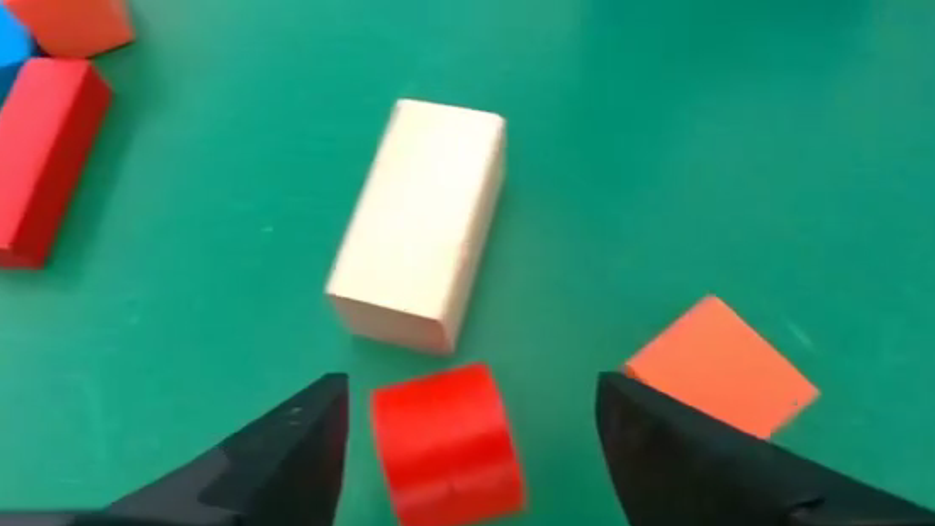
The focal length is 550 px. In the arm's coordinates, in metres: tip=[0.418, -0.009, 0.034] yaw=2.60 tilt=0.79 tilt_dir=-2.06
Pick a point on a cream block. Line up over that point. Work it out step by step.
Cream block: at (418, 223)
Going straight down, the gripper lands at: (471, 422)
Offset right in the picture ≈ -0.011 m
Offset up in the picture ≈ 0.047 m
Picture right, in the arm's axes = (cos(yaw), sin(yaw)) = (cos(2.60), sin(2.60)) = (-0.857, 0.516)
Picture up, in the arm's axes = (-sin(yaw), cos(yaw)) = (-0.516, -0.857)
Move = offset right × picture right + offset up × picture up = -0.011 × (-0.857, 0.516) + 0.047 × (-0.516, -0.857) = (-0.015, -0.046) m
Target = tip + move = (0.418, -0.009) + (-0.015, -0.046) = (0.403, -0.055) m
Length of the move = √((-0.015)² + (-0.046)²) = 0.048 m
Lined up to begin with (within 0.02 m)? 0.048 ≥ 0.02, so no
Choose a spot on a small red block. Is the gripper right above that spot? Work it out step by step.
Small red block: at (450, 447)
Going straight down, the gripper lands at: (471, 422)
Offset right in the picture ≈ -0.005 m
Offset up in the picture ≈ -0.005 m
Picture right, in the arm's axes = (cos(yaw), sin(yaw)) = (cos(2.60), sin(2.60)) = (-0.857, 0.516)
Picture up, in the arm's axes = (-sin(yaw), cos(yaw)) = (-0.516, -0.857)
Move = offset right × picture right + offset up × picture up = -0.005 × (-0.857, 0.516) + (-0.005) × (-0.516, -0.857) = (0.007, 0.002) m
Target = tip + move = (0.418, -0.009) + (0.007, 0.002) = (0.425, -0.007) m
Length of the move = √(0.007² + 0.002²) = 0.007 m
Lined up (within 0.02 m)? 0.007 < 0.02, so yes
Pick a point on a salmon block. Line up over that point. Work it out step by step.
Salmon block: at (722, 362)
Going straight down, the gripper lands at: (471, 422)
Offset right in the picture ≈ 0.061 m
Offset up in the picture ≈ 0.015 m
Picture right, in the arm's axes = (cos(yaw), sin(yaw)) = (cos(2.60), sin(2.60)) = (-0.857, 0.516)
Picture up, in the arm's axes = (-sin(yaw), cos(yaw)) = (-0.516, -0.857)
Move = offset right × picture right + offset up × picture up = 0.061 × (-0.857, 0.516) + 0.015 × (-0.516, -0.857) = (-0.060, 0.019) m
Target = tip + move = (0.418, -0.009) + (-0.060, 0.019) = (0.358, 0.010) m
Length of the move = √((-0.060)² + 0.019²) = 0.063 m
Lined up to begin with (within 0.02 m)? 0.063 ≥ 0.02, so no
